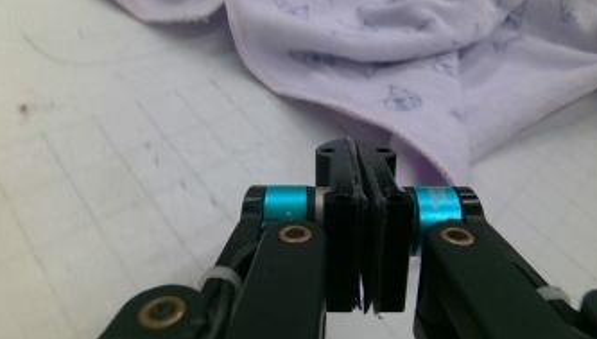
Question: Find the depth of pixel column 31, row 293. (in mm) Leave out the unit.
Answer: 121

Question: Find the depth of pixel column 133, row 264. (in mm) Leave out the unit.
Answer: 133

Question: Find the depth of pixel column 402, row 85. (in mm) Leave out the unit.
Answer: 217

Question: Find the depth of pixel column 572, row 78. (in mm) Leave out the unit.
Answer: 263

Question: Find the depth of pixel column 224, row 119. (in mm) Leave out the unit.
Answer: 186

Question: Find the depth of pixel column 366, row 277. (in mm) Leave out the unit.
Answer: 86

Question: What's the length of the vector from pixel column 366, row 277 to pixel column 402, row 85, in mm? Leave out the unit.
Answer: 156

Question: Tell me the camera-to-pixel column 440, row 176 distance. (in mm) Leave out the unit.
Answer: 182

